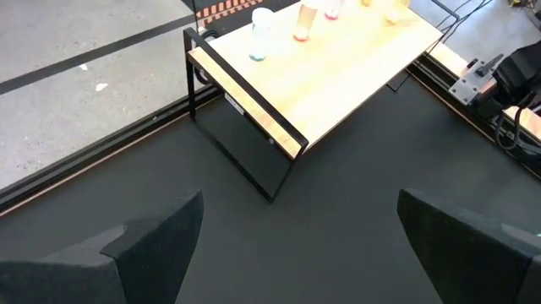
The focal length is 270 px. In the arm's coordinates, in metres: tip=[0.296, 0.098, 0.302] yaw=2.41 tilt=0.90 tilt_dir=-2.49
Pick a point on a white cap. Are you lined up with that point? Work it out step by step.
White cap: pixel (262, 13)
Where the gripper would land if lowered vertically: (227, 280)
Gap right in the image ≈ -0.002 m
Gap up in the image ≈ 0.266 m
Image right, in the arm's axes = (cos(yaw), sin(yaw)) = (cos(2.41), sin(2.41)) = (-0.744, 0.668)
Image up, in the arm's axes = (-sin(yaw), cos(yaw)) = (-0.668, -0.744)
Move = gap right × image right + gap up × image up = -0.002 × (-0.744, 0.668) + 0.266 × (-0.668, -0.744) = (-0.176, -0.199) m
Goal = tip + move = (0.296, 0.098) + (-0.176, -0.199) = (0.120, -0.101) m
Length of the move = √((-0.176)² + (-0.199)²) = 0.266 m
Lined up (within 0.02 m)? 0.266 ≥ 0.02, so no
